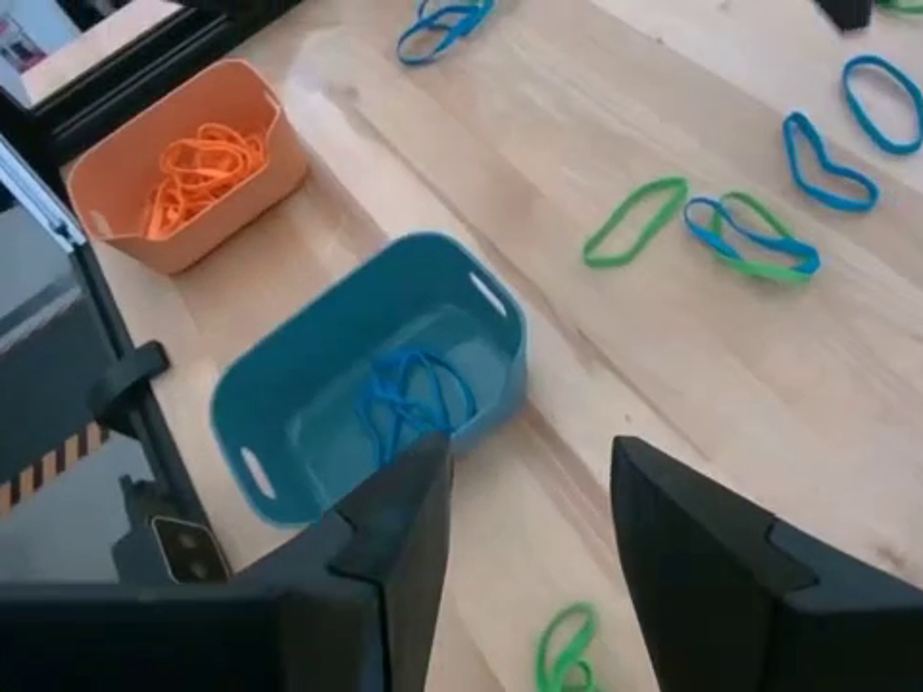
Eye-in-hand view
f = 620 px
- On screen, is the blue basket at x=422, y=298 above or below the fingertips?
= above
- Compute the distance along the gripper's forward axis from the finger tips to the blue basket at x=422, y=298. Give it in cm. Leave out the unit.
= 25.3
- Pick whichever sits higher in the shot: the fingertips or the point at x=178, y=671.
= the fingertips
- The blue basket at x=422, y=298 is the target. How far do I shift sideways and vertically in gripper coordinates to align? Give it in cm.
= left: 4.2 and down: 4.4
